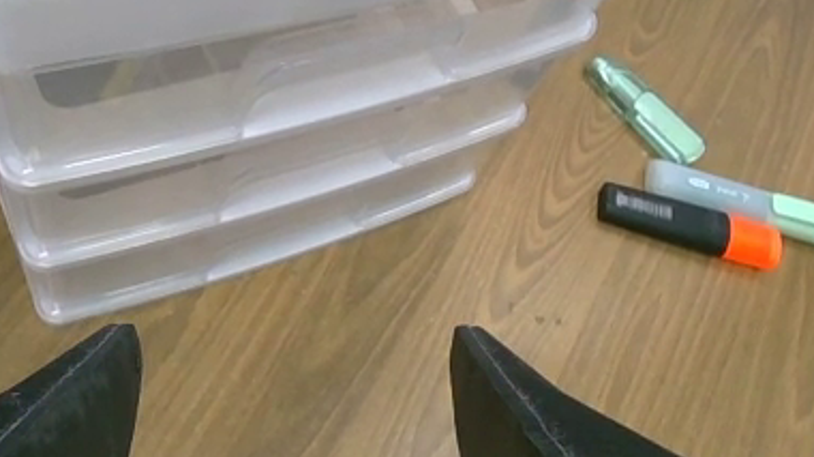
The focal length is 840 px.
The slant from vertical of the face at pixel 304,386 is 90°.
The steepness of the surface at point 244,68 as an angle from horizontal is 78°.
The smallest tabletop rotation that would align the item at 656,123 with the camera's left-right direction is 47°.
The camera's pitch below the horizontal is 59°.
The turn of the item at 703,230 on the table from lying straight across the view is 10°.
